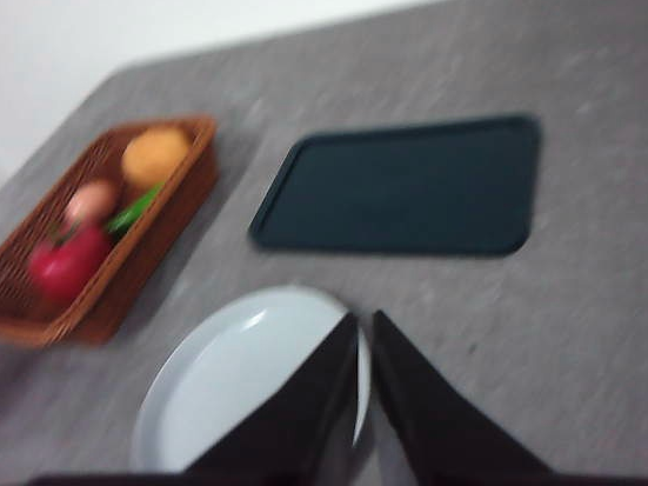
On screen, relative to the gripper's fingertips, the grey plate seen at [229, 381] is lower.
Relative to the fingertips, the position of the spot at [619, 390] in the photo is lower.
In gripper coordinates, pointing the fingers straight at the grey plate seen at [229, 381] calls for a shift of 10.3 cm left and 20.6 cm down.
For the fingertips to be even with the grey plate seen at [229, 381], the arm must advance 22.9 cm.
